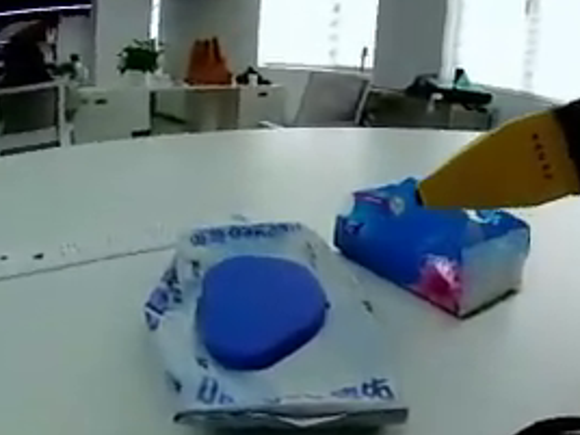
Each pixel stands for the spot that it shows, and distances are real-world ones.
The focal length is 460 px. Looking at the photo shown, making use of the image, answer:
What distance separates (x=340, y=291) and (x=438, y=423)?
0.110m

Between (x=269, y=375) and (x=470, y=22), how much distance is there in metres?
2.771

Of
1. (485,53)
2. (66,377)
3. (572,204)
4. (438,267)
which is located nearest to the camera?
(66,377)

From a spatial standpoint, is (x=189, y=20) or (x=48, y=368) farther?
(x=189, y=20)

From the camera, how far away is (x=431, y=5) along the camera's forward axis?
8.566 feet

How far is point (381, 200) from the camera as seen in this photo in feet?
1.210

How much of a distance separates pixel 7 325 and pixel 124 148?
2.098 feet

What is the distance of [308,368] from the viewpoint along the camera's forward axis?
22.1cm

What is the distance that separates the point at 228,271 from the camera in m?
0.309

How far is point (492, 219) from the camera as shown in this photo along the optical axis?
1.030ft

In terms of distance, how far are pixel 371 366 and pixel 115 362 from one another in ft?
0.459

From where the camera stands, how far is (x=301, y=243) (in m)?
0.348

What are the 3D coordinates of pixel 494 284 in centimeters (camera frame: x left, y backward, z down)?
(-15.1, -31.4, 4.8)

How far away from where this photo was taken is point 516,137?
0.125 m

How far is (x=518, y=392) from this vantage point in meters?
0.218

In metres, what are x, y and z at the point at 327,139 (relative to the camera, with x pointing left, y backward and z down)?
(-0.081, -0.984, -0.169)

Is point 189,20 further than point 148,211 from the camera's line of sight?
Yes

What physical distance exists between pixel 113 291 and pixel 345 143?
27.99 inches

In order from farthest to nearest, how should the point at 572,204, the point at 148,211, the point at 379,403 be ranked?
the point at 572,204 → the point at 148,211 → the point at 379,403

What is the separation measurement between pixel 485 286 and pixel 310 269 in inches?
5.04

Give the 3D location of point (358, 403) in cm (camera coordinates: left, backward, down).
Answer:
(-2.9, -18.7, 8.1)

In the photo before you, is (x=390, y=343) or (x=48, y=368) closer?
(x=48, y=368)

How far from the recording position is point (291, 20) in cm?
395.4
